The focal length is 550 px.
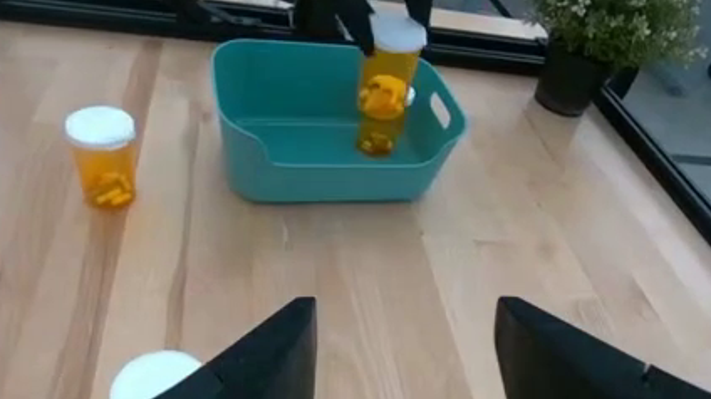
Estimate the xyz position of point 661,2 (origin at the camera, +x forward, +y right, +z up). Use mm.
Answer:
(532, 296, 190)

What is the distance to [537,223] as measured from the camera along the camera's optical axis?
49.8cm

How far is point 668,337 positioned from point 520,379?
1.329ft

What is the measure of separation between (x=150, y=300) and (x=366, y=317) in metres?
0.147

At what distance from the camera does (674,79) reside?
296.1 cm

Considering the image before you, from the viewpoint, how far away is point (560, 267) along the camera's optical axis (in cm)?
46.1

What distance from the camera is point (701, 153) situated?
7.887 ft

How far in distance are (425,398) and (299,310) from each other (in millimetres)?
274

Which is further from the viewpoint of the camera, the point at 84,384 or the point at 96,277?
the point at 96,277

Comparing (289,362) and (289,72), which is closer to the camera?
(289,362)

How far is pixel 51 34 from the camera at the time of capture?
1.905 feet

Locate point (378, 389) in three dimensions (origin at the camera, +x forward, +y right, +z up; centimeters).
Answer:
(34.1, 1.4, -12.1)

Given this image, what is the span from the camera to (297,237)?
0.427 meters

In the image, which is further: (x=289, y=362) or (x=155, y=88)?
(x=155, y=88)

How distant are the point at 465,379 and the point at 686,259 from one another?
284mm

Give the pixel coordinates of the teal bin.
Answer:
[316,155]

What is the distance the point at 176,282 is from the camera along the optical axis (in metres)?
0.373

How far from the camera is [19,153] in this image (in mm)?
437
